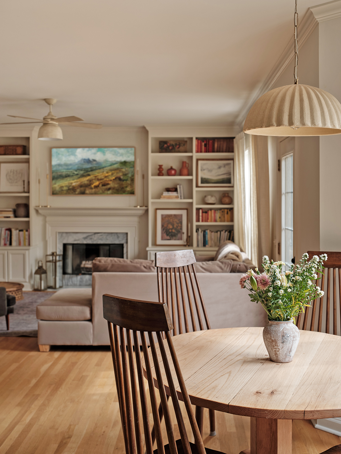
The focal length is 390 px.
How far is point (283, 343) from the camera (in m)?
1.480
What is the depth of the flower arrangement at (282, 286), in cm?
147.0
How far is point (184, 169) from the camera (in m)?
6.465
